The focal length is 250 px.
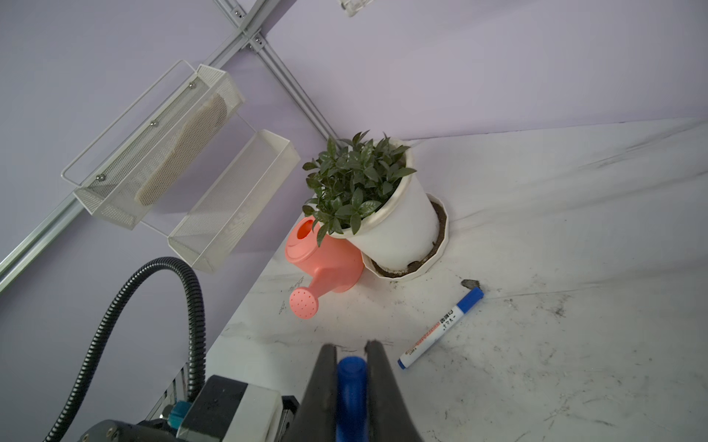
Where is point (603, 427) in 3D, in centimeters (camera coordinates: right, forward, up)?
(21.0, 20.5, -16.4)

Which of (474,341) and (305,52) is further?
(305,52)

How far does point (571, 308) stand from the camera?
25.7 cm

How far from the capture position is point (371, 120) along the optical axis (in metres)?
0.637

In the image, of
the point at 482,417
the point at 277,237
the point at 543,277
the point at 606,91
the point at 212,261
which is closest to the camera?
the point at 482,417

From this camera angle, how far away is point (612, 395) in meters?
0.211

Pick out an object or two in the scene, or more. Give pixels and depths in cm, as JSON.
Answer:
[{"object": "blue pen cap", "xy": [351, 383], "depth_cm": 7.8}, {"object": "capped blue pen", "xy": [440, 328], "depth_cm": 31.2}]

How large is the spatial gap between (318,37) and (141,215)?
0.477 m

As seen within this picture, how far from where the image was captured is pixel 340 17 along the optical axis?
45.5cm

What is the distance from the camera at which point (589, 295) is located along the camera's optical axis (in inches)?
10.00

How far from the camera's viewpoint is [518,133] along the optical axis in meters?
0.415

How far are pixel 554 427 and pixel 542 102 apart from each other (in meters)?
0.377

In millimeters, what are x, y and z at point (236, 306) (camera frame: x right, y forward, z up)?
(-323, 706, -240)

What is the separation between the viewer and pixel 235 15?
577 millimetres

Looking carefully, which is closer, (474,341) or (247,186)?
(474,341)

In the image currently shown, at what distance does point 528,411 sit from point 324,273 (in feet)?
0.926

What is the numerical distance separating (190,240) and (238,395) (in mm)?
541

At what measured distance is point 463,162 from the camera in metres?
0.457
